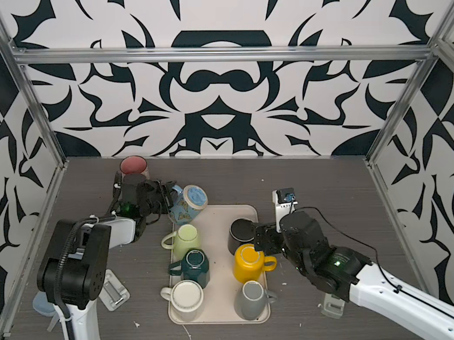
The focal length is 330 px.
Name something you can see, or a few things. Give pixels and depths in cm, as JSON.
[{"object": "grey mug", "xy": [250, 301], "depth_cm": 79.1}, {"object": "dark green mug", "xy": [194, 265], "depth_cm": 83.7}, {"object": "white cream mug", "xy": [185, 297], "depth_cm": 81.5}, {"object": "aluminium frame rail", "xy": [21, 54], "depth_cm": 93.9}]
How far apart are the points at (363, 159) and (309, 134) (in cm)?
24.6
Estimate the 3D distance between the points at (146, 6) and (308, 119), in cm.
64.1
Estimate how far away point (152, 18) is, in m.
0.892
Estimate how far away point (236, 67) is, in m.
1.012
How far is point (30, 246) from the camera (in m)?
1.055
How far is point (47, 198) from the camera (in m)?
1.190
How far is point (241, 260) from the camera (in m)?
0.863
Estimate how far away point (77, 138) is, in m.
1.206
